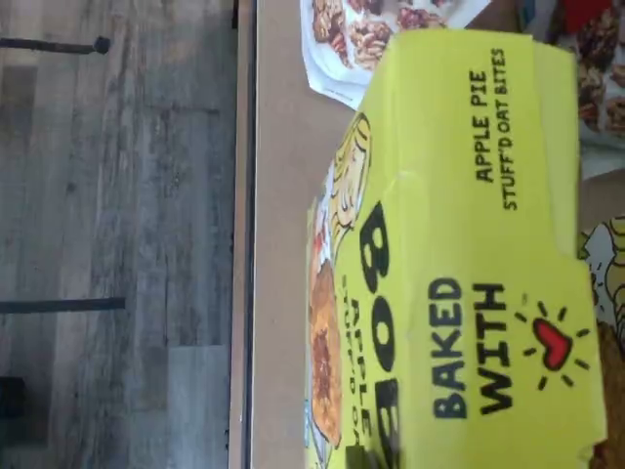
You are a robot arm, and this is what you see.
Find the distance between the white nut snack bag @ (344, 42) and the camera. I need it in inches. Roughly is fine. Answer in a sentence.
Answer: The white nut snack bag @ (344, 42) sits about 10 in away.
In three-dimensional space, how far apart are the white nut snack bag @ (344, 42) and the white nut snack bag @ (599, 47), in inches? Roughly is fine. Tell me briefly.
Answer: Roughly 5 in in a straight line.
